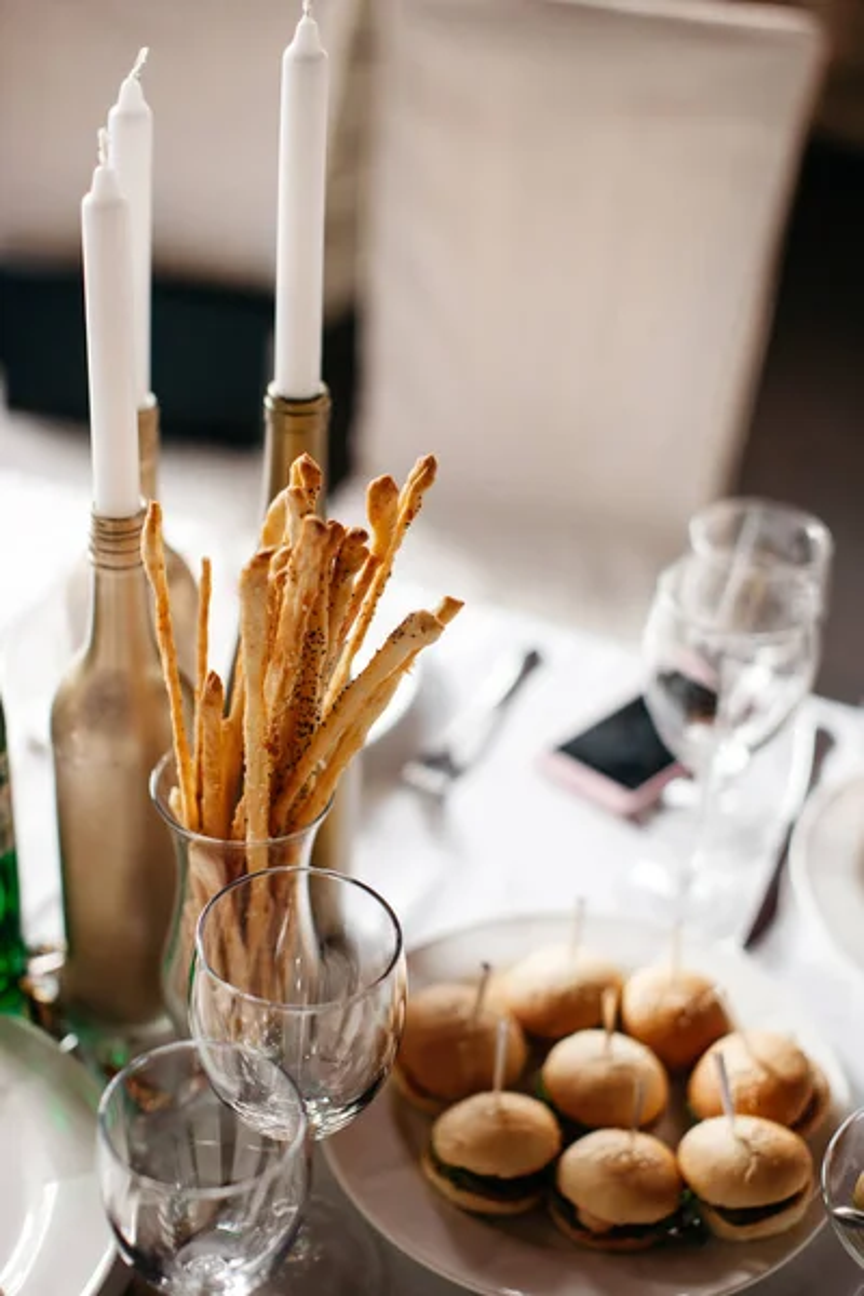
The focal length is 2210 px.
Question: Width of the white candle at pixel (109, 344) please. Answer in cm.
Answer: 2.1 centimeters.

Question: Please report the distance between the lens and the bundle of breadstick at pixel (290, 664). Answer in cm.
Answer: 103.9 centimeters.

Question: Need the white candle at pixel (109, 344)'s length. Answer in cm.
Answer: 18.4 centimeters.

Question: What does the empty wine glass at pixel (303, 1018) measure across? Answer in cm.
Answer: 10.2 centimeters.

